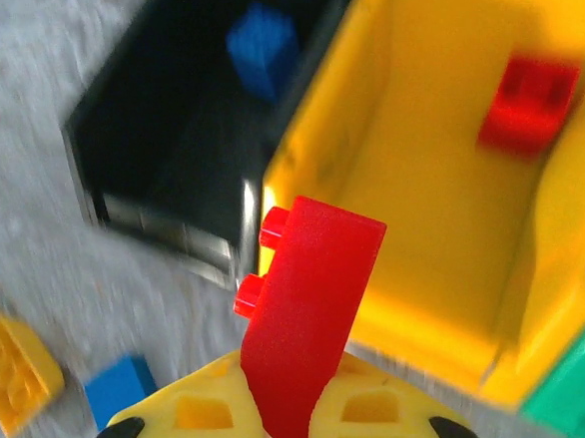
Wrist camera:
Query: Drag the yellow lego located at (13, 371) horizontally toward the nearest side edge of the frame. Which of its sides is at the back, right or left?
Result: right
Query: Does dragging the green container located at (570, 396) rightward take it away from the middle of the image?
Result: yes
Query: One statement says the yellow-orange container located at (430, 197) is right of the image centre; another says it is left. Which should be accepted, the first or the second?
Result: the first
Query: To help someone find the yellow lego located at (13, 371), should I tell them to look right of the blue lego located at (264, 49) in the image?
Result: no
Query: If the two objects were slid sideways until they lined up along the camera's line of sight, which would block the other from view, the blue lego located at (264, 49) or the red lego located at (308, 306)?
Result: the red lego
